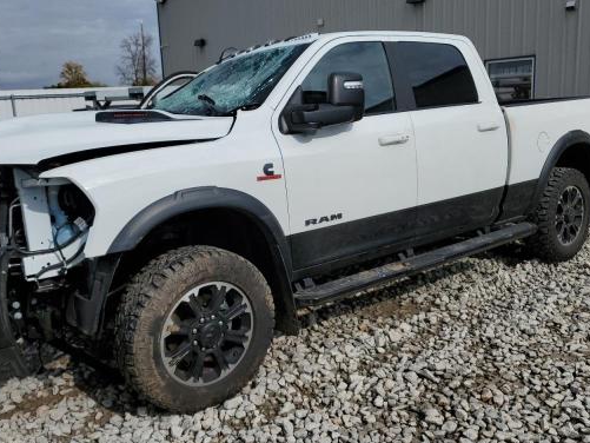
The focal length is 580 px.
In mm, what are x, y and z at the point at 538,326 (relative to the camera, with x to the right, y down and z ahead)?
(1650, 712, 3991)

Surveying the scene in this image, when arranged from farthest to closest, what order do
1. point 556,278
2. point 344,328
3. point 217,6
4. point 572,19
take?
point 217,6 > point 572,19 > point 556,278 > point 344,328

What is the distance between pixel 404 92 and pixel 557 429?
2224 mm

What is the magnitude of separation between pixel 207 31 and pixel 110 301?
18945 mm

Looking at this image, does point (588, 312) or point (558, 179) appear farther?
point (558, 179)

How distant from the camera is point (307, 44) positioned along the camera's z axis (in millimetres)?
3663

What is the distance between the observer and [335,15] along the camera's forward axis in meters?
15.7

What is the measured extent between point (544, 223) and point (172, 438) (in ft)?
11.9

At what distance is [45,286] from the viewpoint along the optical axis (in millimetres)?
2776

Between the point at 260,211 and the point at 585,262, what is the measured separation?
3.52 metres

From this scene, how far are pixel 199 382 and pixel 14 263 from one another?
109 cm

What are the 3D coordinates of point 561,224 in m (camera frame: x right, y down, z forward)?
(2.36, 0.02, 5.22)

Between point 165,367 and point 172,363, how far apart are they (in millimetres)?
48

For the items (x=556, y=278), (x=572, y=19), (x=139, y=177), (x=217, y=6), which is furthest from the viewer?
(x=217, y=6)

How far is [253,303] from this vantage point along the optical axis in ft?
10.3

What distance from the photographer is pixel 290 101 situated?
3.40 m

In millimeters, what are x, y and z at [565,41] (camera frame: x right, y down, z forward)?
(5246, -3483, 11282)

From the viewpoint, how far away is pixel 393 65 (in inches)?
155

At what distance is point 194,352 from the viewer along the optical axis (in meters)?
3.01

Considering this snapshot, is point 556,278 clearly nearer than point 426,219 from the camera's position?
No

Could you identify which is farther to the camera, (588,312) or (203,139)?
(588,312)

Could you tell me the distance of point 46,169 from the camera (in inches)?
110

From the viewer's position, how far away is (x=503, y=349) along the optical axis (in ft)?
12.1
